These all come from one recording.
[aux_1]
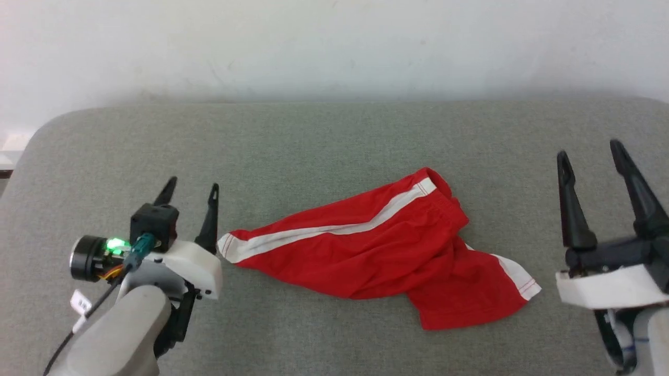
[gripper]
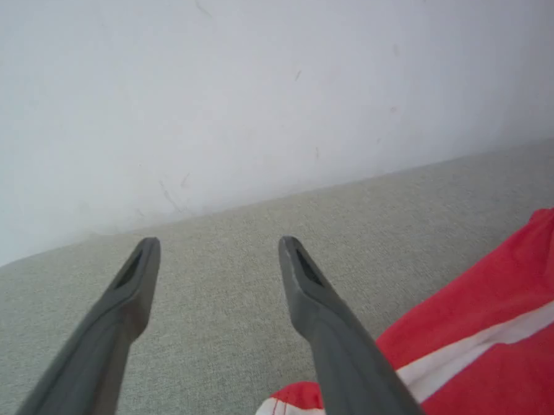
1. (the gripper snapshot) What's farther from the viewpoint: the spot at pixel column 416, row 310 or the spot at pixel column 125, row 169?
The spot at pixel column 125, row 169 is further.
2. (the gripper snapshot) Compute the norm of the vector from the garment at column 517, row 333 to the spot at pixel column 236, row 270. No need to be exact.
Somewhere around 212 mm.
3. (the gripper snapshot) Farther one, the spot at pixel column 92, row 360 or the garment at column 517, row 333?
The garment at column 517, row 333 is further.
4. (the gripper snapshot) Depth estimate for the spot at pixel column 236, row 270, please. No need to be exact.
The spot at pixel column 236, row 270 sits about 302 mm away.
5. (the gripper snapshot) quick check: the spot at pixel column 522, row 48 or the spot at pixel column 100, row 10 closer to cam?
The spot at pixel column 100, row 10, by the look of it.
